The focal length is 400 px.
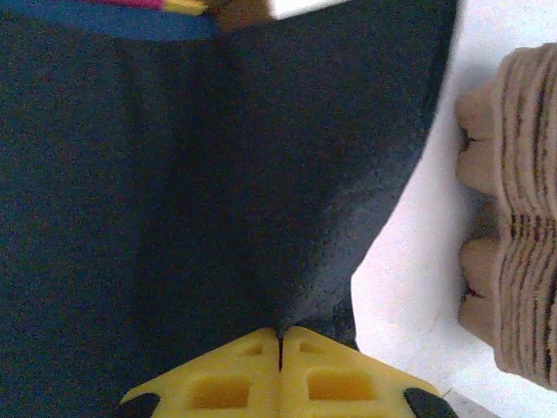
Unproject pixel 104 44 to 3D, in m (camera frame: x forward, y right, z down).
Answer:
(0.127, -0.057, -0.054)

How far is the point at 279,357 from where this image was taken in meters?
0.077

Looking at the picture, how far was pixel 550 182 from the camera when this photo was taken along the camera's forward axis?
0.690 ft

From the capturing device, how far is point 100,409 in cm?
13.8

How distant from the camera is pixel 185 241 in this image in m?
0.132

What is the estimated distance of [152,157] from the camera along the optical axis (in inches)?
5.23

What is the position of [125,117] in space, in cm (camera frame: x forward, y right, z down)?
(13.0, -5.1, -3.0)

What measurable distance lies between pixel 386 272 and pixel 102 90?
0.194m

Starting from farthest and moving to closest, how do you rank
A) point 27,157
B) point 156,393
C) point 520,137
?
point 520,137 > point 27,157 > point 156,393

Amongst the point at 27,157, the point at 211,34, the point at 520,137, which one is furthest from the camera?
the point at 520,137

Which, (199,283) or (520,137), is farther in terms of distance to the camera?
(520,137)

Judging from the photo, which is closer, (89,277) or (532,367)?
(89,277)

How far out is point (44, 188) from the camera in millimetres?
124

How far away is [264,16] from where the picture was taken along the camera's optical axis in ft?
0.423

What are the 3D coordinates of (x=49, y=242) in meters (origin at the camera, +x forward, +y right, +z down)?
(0.125, -0.074, 0.011)

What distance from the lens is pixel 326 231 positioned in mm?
89

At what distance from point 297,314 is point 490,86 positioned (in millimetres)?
224

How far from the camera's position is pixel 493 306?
250 millimetres

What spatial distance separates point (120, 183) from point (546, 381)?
0.857 ft

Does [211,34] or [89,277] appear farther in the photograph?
[211,34]

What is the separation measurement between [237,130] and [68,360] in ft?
0.309

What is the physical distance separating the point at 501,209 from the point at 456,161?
0.163 ft

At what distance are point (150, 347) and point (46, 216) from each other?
55 mm
